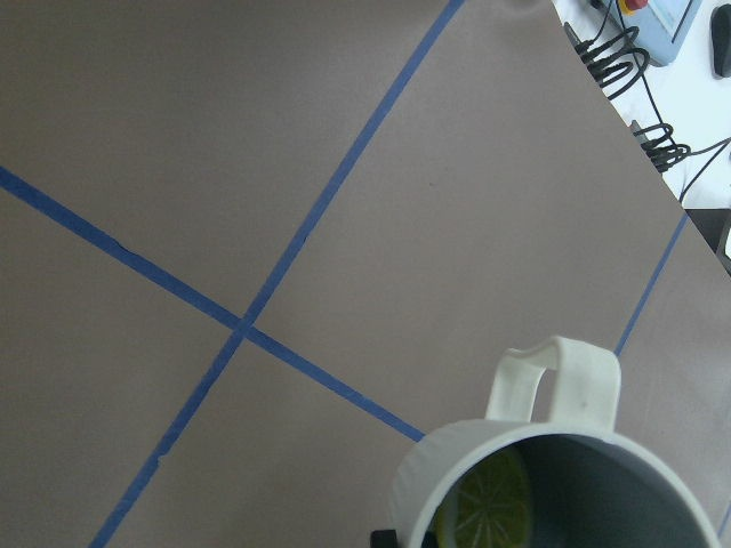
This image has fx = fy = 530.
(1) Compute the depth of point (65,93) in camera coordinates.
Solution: 31 cm
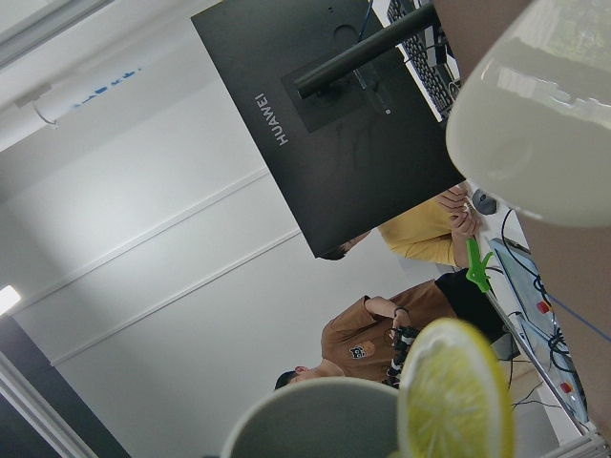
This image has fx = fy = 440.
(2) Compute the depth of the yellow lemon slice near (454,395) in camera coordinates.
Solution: 16 cm
